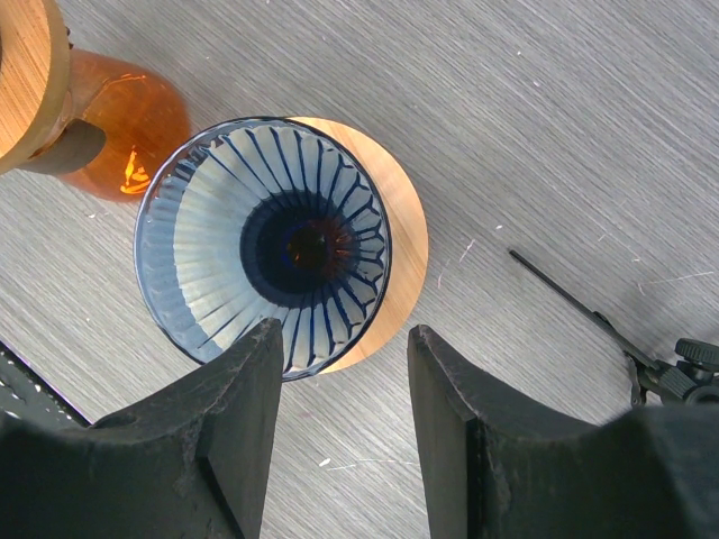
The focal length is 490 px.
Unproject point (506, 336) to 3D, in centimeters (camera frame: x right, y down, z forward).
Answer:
(9.4, 4.3, 31.3)

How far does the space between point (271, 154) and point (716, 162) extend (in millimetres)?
274

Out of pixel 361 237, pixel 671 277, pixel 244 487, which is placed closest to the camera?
pixel 244 487

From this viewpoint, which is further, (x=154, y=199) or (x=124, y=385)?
(x=124, y=385)

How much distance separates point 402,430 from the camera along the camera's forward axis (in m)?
0.32

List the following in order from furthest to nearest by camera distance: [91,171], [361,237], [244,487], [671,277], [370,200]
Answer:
1. [671,277]
2. [91,171]
3. [361,237]
4. [370,200]
5. [244,487]

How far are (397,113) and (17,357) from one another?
0.32 m

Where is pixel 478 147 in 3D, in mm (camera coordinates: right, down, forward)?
(75, -77, 308)

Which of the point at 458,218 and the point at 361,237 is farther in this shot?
the point at 458,218

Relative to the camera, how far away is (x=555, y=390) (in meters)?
0.31

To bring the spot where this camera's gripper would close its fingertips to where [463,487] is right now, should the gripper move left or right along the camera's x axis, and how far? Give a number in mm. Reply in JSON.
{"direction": "right", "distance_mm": 21}

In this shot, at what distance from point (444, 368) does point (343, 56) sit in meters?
0.26

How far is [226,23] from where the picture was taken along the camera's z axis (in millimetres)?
318

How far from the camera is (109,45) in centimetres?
32.6

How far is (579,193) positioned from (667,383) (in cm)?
12.3

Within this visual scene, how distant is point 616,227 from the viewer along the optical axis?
30.4 centimetres

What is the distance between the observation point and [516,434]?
0.213 ft

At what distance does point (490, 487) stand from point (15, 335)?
388 millimetres

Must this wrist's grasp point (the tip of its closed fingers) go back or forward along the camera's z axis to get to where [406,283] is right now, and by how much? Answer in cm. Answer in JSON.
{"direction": "forward", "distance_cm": 7.3}

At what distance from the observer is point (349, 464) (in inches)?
12.89

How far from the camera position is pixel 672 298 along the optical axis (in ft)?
0.99

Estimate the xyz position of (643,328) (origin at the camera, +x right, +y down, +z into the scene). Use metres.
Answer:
(0.179, 0.037, 0.306)

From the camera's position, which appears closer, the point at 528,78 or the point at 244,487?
the point at 244,487

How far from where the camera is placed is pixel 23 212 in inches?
13.30

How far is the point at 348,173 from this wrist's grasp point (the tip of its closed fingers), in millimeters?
61

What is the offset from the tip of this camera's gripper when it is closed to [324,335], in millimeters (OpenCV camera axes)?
(-9, 6, 43)

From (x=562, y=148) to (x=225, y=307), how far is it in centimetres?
22.7
